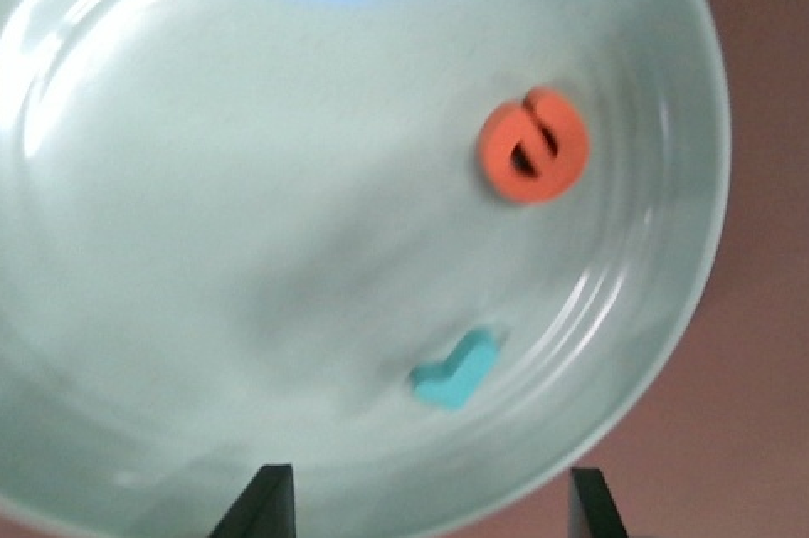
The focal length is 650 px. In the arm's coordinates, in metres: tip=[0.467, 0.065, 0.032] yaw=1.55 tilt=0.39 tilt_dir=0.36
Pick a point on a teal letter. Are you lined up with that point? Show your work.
Teal letter: pixel (454, 370)
Where the gripper would land: (423, 412)
Offset right in the picture ≈ 0.010 m
Offset up in the picture ≈ 0.016 m
Picture right, in the arm's axes = (cos(yaw), sin(yaw)) = (cos(1.55), sin(1.55)) = (0.021, 1.000)
Picture up, in the arm's axes = (-sin(yaw), cos(yaw)) = (-1.000, 0.021)
Move = offset right × picture right + offset up × picture up = 0.010 × (0.021, 1.000) + 0.016 × (-1.000, 0.021) = (-0.016, 0.010) m
Goal = tip + move = (0.467, 0.065) + (-0.016, 0.010) = (0.451, 0.075) m
Length of the move = √((-0.016)² + 0.010²) = 0.019 m
Lined up (within 0.02 m)? 0.019 < 0.02, so yes
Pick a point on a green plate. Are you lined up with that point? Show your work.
Green plate: pixel (137, 273)
Where the gripper would land: (423, 412)
Offset right in the picture ≈ -0.068 m
Offset up in the picture ≈ 0.053 m
Picture right, in the arm's axes = (cos(yaw), sin(yaw)) = (cos(1.55), sin(1.55)) = (0.021, 1.000)
Picture up, in the arm's axes = (-sin(yaw), cos(yaw)) = (-1.000, 0.021)
Move = offset right × picture right + offset up × picture up = -0.068 × (0.021, 1.000) + 0.053 × (-1.000, 0.021) = (-0.054, -0.067) m
Goal = tip + move = (0.467, 0.065) + (-0.054, -0.067) = (0.413, -0.002) m
Length of the move = √((-0.054)² + (-0.067)²) = 0.086 m
Lined up (within 0.02 m)? 0.086 ≥ 0.02, so no
